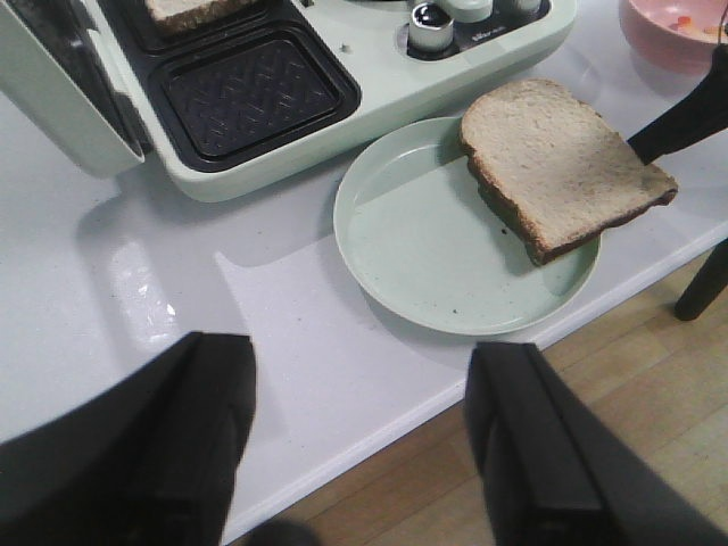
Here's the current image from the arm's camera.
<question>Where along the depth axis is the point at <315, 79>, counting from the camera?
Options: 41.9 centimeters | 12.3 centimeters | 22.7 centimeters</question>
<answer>41.9 centimeters</answer>
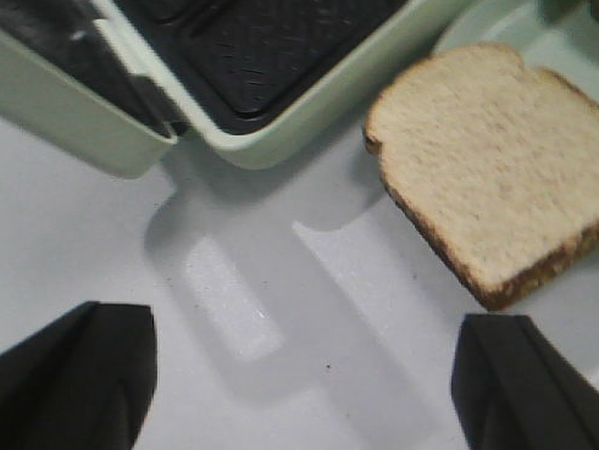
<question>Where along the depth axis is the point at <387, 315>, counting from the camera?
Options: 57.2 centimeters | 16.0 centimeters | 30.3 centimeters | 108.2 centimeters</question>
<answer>30.3 centimeters</answer>
